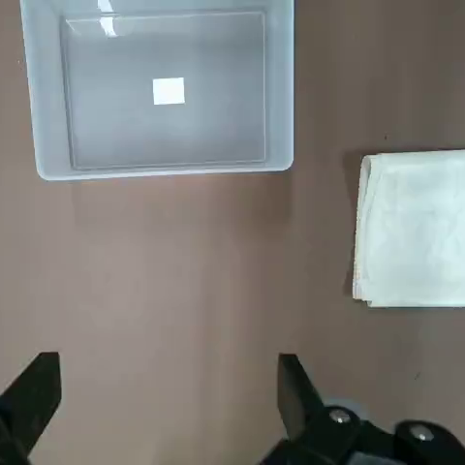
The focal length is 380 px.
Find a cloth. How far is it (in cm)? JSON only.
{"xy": [432, 228], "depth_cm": 56.9}
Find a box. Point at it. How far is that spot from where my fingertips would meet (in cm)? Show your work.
Where the fingertips would meet: at (171, 359), depth ≈ 15.6 cm
Box: at (160, 171), depth ≈ 47.5 cm
Forward = object depth − fingertip depth = 47.5 − 15.6 = 31.9 cm
Right of the fingertips ≈ -3.1 cm
Down from the fingertips ≈ -13.4 cm
Total distance = √(forward² + right² + down²) = √(31.9² + (-3.1)² + (-13.4)²) = 34.7 cm
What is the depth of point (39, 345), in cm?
61.3
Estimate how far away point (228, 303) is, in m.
0.60
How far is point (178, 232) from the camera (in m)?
0.58
